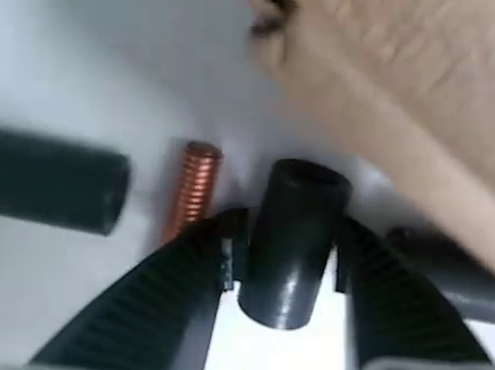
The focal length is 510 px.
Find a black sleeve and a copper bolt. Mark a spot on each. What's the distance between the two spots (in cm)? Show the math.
Black sleeve: at (298, 199), depth ≈ 10.3 cm
Copper bolt: at (188, 186), depth ≈ 10.6 cm
Gap across the image ≈ 2.3 cm
Depth gap = 10.6 − 10.3 = 0.3 cm
Total distance = √(gap across the image² + depth gap²) = √(2.3² + 0.3²) = 2.3 cm
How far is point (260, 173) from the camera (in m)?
0.107
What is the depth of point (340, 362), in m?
0.125
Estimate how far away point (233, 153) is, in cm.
10.5
